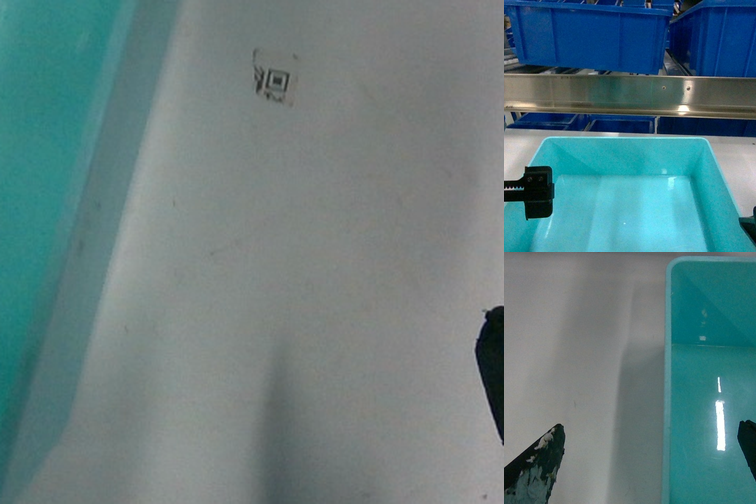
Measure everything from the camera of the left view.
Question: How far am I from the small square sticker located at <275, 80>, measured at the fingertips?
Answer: 0.139 metres

